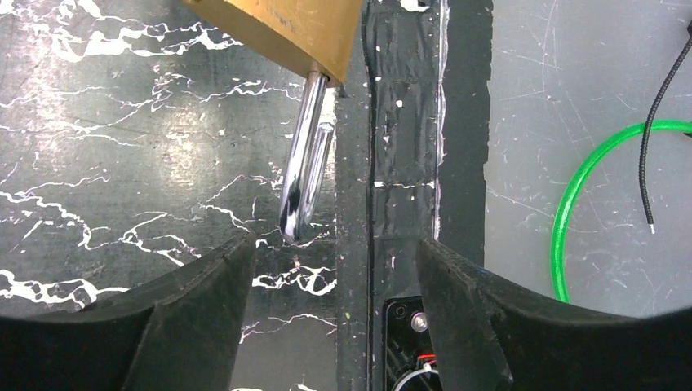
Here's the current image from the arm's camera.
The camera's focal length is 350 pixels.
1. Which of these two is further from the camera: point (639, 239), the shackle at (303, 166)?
point (639, 239)
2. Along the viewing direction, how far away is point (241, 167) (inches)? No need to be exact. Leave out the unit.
12
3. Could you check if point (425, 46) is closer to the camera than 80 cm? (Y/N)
Y
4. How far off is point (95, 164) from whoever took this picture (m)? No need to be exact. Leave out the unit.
0.27
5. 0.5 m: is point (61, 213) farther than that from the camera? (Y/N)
N
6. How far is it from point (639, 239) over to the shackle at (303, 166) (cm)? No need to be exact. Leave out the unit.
47
